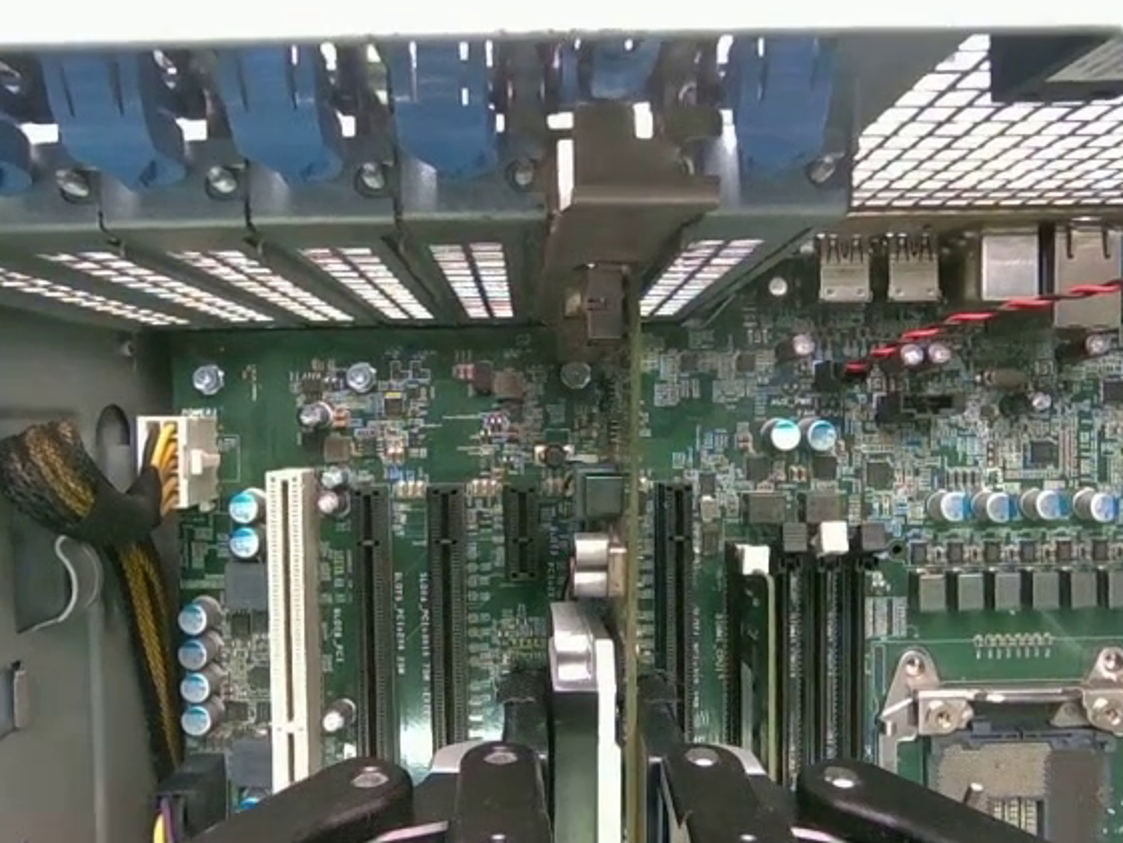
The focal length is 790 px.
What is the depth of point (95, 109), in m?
0.093
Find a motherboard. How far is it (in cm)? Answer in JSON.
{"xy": [907, 569], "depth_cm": 21.7}
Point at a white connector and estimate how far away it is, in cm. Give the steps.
Position in the image: (289, 487)
Edges: (268, 630), (318, 628)
Apparent size = sqrt((318 - 268)^2 + (630 - 628)^2) = 50 px
Actual size: about 1.3 cm
Depth = focal length * actual size / apparent size = 790 * 1.3 / 50 = 20.5 cm
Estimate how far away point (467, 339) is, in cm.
21.5
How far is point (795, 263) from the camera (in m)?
0.208
